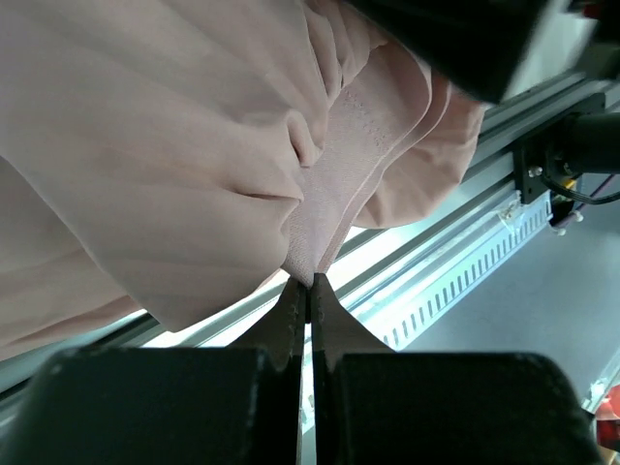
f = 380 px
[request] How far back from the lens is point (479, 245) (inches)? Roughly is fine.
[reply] roughly 15in
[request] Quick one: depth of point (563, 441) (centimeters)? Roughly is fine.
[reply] roughly 3cm
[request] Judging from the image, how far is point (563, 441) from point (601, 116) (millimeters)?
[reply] roughly 485mm
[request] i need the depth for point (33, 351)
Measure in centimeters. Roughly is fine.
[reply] roughly 18cm
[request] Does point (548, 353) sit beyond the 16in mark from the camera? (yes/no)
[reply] yes
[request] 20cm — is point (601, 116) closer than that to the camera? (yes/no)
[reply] no
